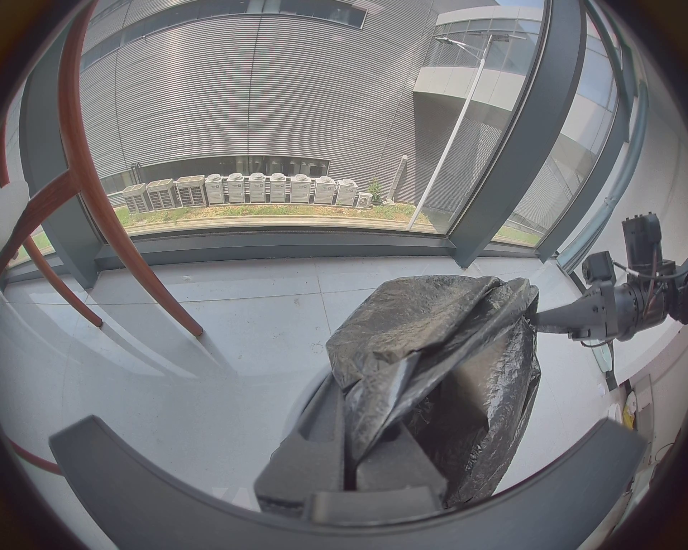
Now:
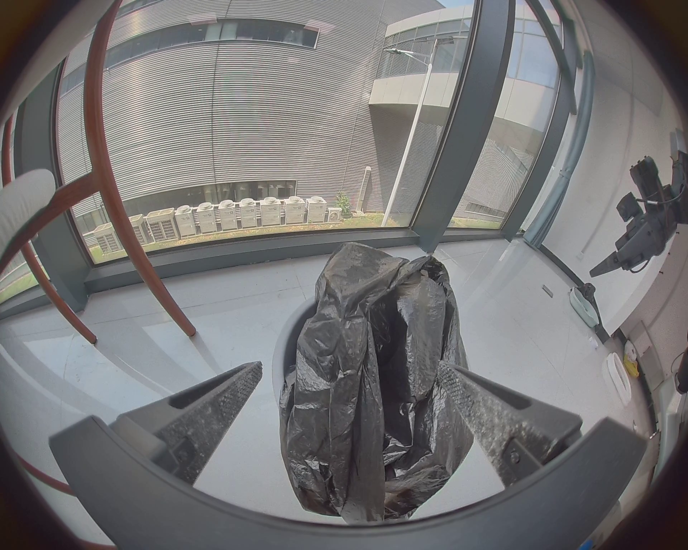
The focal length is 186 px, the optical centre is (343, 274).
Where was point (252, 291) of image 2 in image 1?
[266, 291]
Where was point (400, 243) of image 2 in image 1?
[434, 253]
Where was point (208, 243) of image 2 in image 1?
[229, 229]
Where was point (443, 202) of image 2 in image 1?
[490, 216]
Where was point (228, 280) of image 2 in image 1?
[243, 275]
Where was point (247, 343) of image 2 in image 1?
[255, 352]
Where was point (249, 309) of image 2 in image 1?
[262, 313]
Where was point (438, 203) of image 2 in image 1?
[483, 216]
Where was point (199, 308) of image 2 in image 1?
[208, 304]
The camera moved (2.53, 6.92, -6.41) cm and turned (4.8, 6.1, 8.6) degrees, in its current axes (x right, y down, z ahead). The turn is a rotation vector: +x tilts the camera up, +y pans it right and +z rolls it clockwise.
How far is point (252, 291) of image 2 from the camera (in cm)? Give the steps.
In image 1: (266, 291)
Lens distortion: too large to triangulate
Depth ≈ 50.5 cm
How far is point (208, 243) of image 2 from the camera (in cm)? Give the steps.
In image 1: (229, 229)
Lens distortion: too large to triangulate
Depth ≈ 54.2 cm
